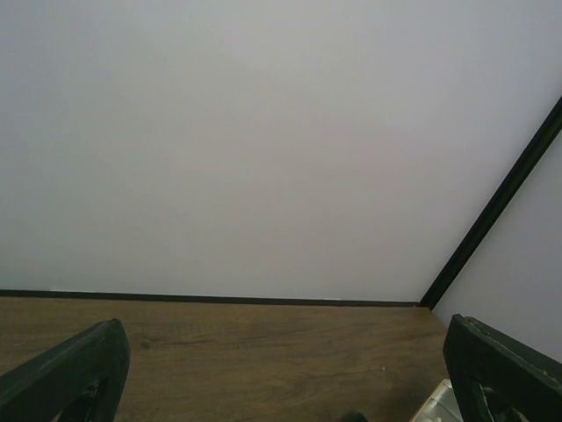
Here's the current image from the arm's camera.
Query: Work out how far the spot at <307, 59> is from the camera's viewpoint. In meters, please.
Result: 0.505 meters
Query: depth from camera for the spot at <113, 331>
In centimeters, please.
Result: 8.9 centimeters
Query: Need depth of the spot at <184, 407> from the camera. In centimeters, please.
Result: 44.3 centimeters
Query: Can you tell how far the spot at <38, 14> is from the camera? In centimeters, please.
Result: 37.1 centimeters
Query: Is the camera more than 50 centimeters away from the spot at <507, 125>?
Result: Yep
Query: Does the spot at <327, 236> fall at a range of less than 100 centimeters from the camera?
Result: Yep
